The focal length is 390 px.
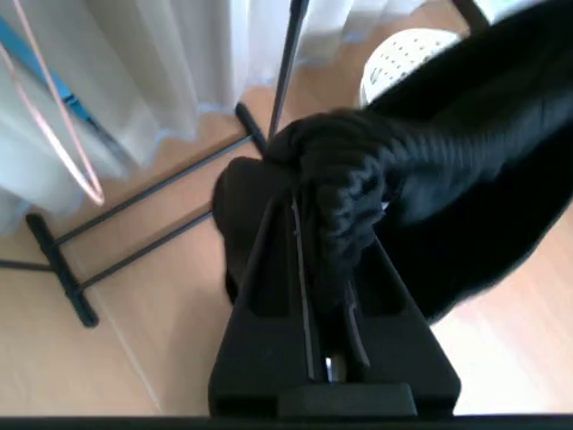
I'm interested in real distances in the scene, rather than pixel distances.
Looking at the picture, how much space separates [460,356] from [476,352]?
6.0cm

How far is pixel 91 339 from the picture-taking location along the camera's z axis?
1192 mm

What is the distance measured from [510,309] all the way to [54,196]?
4.970 ft

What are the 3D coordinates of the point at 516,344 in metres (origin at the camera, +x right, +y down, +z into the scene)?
(0.771, 0.435, 1.319)

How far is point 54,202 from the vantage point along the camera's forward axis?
116.6 cm

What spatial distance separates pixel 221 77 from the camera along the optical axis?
44.97 inches

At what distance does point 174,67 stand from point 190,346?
0.82 meters

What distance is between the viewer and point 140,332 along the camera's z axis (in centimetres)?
121.0

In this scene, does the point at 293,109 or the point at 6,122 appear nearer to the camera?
the point at 6,122

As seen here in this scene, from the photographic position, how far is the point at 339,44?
1464 mm

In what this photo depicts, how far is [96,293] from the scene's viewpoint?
1.22 meters

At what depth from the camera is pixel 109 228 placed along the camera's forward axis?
126.0 centimetres

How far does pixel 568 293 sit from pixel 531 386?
13.80 inches

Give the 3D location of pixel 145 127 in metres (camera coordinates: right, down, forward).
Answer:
(-0.419, -0.260, 1.152)

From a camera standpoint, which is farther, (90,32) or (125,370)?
(125,370)

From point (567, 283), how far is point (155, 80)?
4.881ft

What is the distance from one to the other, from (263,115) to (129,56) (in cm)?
58.8

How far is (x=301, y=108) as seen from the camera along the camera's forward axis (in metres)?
1.41

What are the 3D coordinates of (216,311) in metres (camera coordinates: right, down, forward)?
(-0.223, 0.306, 1.247)

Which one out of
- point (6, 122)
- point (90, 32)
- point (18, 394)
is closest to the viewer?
point (90, 32)

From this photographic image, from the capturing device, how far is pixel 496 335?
1319 mm

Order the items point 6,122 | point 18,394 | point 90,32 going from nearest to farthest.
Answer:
point 90,32, point 6,122, point 18,394
